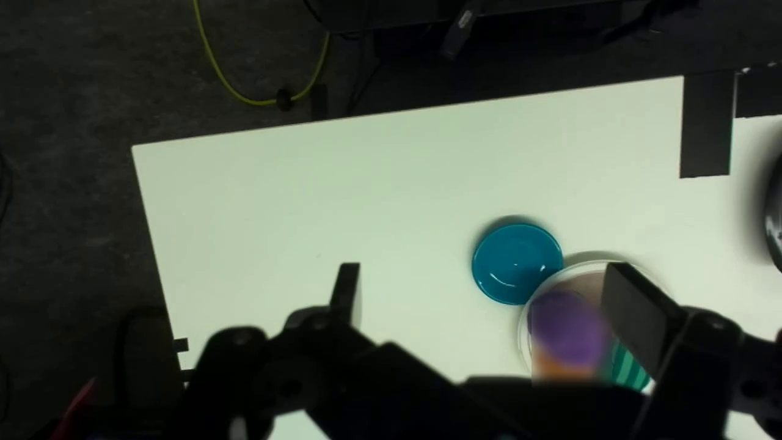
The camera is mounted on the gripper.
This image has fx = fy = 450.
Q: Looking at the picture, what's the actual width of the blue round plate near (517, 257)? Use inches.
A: Around 3.8 inches.
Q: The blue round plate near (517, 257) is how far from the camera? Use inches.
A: Around 20.0 inches.
